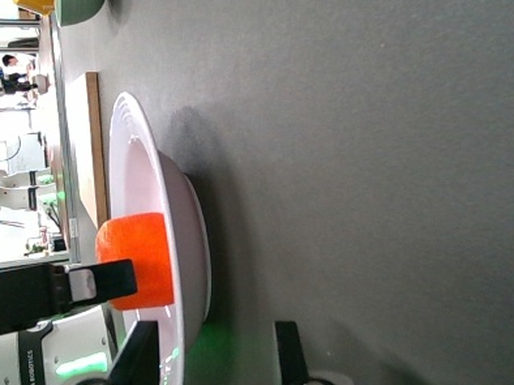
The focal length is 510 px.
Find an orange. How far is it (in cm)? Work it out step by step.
Location: (133, 253)
Endpoints: (127, 215), (141, 308)
Apparent size = sqrt((141 - 127)^2 + (308 - 215)^2) = 94 px
True size ≈ 5.9 cm
Distance = focal length * true size / apparent size = 510 * 5.9 / 94 = 32.0 cm
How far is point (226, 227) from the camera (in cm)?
27.3
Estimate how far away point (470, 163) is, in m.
0.118
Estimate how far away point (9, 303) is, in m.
0.270
